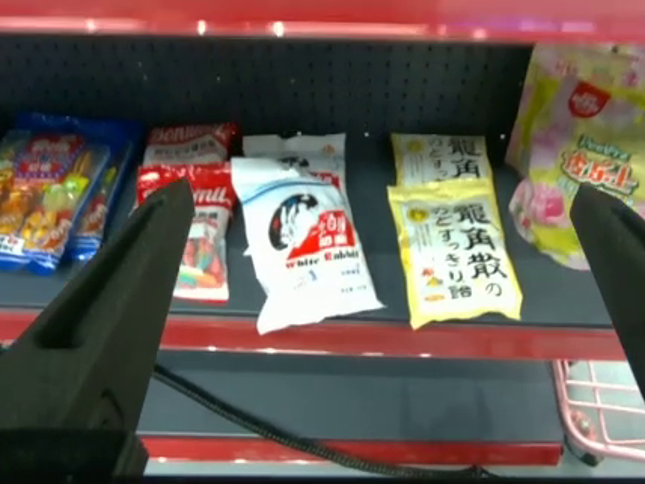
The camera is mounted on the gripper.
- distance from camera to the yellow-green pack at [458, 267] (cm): 48
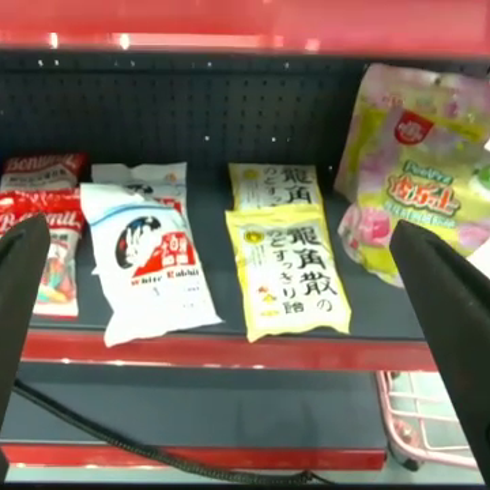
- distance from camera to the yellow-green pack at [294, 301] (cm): 45
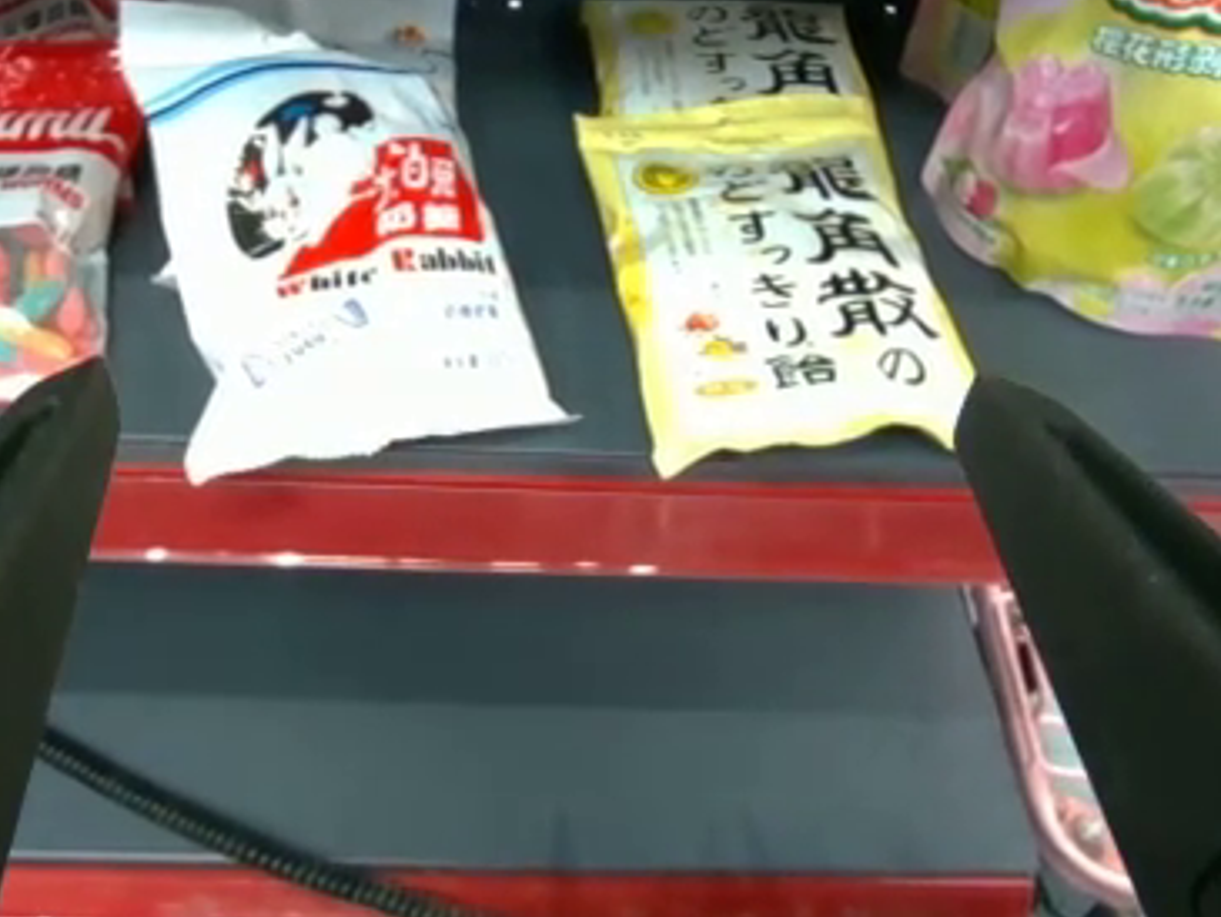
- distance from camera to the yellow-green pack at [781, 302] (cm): 36
